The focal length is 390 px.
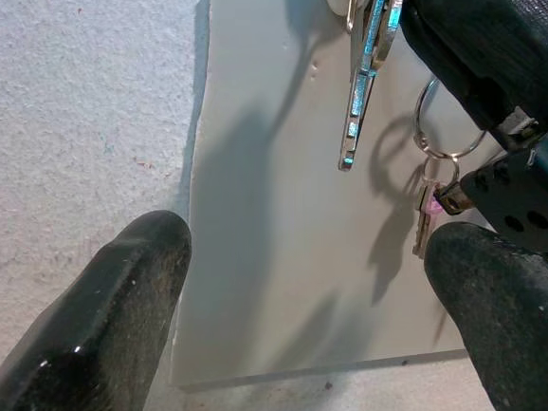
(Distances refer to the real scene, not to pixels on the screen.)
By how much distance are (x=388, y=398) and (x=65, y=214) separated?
22.2cm

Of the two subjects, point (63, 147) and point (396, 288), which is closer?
point (63, 147)

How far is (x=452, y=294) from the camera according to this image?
9.0 centimetres

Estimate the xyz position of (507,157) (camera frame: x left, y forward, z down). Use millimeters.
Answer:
(-65, 106, -14)

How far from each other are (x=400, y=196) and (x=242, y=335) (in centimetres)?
10.5

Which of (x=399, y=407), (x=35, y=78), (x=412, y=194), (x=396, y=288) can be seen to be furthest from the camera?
(x=399, y=407)

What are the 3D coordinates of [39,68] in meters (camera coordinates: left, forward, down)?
(0.079, 0.131, -0.046)

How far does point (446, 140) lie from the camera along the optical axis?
0.183 metres

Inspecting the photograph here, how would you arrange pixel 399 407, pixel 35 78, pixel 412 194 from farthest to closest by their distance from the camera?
pixel 399 407, pixel 412 194, pixel 35 78

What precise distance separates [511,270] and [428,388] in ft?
0.754

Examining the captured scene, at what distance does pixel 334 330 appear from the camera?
0.213 metres

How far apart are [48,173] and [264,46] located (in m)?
0.093

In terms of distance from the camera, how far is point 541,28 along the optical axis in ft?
0.308

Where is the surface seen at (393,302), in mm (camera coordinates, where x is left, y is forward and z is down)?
(-68, 218, 55)

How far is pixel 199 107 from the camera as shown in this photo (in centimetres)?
15.0

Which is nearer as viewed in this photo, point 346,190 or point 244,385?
point 346,190

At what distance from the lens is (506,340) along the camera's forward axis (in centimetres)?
7.0

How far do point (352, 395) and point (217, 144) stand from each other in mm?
180

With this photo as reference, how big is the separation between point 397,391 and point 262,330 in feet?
0.389

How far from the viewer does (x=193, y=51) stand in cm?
14.2

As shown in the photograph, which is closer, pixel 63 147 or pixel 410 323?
pixel 63 147

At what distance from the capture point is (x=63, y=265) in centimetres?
15.7

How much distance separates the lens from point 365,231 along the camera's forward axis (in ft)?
0.630
